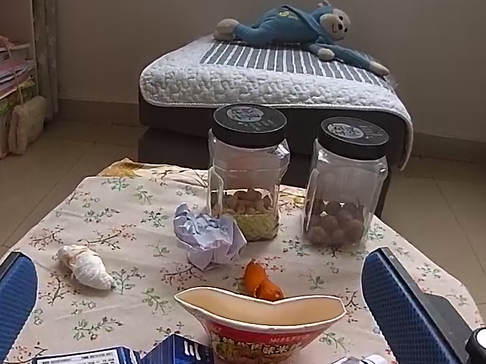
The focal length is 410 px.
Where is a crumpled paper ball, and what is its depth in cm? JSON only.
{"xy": [208, 235], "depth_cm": 46.1}
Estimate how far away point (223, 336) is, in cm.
33.2
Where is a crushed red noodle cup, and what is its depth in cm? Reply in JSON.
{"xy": [260, 323], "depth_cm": 31.4}
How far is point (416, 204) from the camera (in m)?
1.079
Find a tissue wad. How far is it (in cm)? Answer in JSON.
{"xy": [87, 267], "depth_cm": 44.3}
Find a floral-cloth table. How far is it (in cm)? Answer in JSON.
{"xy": [102, 215], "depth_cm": 57.7}
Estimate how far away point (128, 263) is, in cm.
48.6
